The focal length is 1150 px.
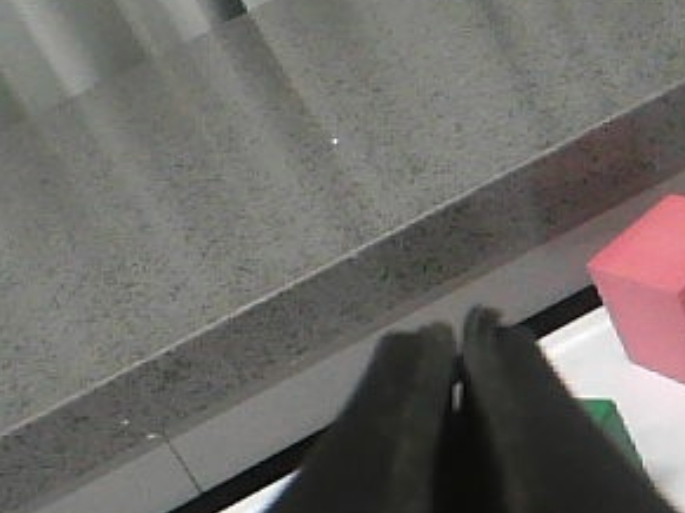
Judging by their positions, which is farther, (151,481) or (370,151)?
(370,151)

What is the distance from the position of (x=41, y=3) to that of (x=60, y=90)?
0.091 m

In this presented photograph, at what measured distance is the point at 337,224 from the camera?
0.607 m

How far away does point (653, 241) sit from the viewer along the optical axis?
0.526 meters

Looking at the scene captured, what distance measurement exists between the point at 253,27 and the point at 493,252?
1.892ft

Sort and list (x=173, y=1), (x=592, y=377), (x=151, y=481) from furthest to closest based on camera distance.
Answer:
(x=173, y=1)
(x=151, y=481)
(x=592, y=377)

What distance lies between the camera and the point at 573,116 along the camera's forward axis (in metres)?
0.583

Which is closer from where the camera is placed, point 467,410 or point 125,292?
point 467,410

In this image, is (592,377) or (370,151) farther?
(370,151)

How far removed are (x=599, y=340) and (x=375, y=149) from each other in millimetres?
176

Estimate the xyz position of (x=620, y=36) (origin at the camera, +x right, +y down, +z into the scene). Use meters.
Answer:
(0.159, -0.126, 0.645)

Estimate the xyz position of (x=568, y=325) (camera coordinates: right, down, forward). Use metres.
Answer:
(0.119, 0.037, 0.609)

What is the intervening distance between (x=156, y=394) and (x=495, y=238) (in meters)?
0.183

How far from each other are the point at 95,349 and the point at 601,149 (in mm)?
278

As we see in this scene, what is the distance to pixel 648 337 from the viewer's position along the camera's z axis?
530 millimetres

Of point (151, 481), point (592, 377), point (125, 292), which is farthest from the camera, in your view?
point (125, 292)

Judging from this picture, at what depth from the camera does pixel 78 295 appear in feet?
2.277

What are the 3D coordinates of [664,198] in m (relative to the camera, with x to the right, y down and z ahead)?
(0.157, -0.027, 0.551)

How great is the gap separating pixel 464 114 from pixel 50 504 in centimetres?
29.8

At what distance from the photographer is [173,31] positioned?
46.24 inches

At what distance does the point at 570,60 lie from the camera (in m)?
0.650

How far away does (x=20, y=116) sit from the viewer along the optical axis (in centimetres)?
121.7

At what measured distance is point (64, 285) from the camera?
0.718m
